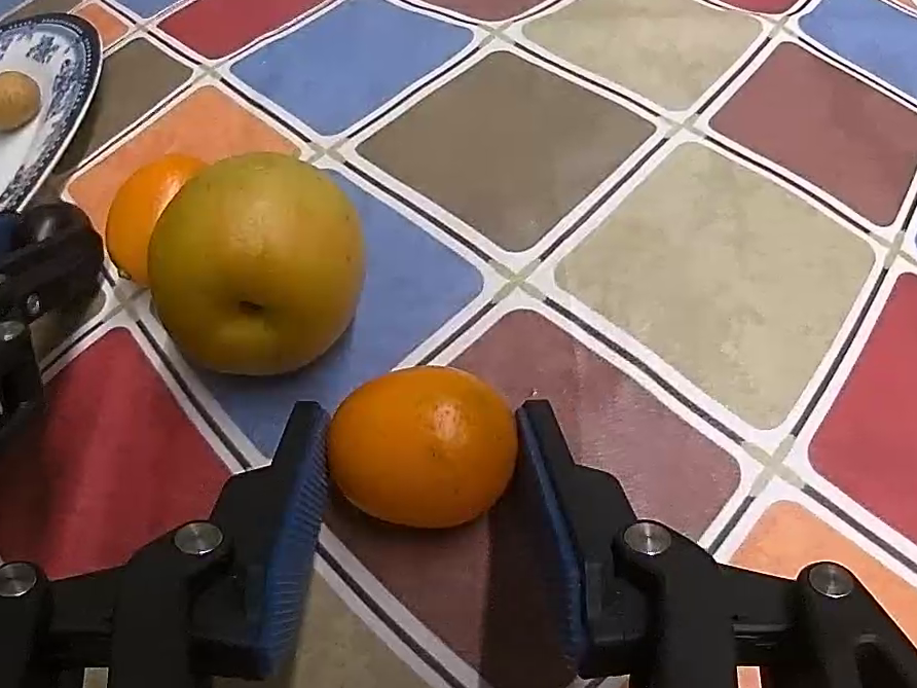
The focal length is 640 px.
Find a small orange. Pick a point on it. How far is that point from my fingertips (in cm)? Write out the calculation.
Where the fingertips would meet: pixel (426, 425), depth ≈ 12.9 cm
Small orange: pixel (424, 446), depth ≈ 10.7 cm
Forward = object depth - fingertip depth = 10.7 - 12.9 = -2.2 cm
Right of the fingertips ≈ -0.1 cm
Down from the fingertips ≈ -0.2 cm
Distance = √(forward² + right² + down²) = √((-2.2)² + (-0.1)² + (-0.2)²) = 2.2 cm
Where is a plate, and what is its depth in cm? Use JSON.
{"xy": [71, 98], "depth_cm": 21.7}
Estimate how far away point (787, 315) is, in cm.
13.6
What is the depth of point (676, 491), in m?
0.12
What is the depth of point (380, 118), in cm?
19.8
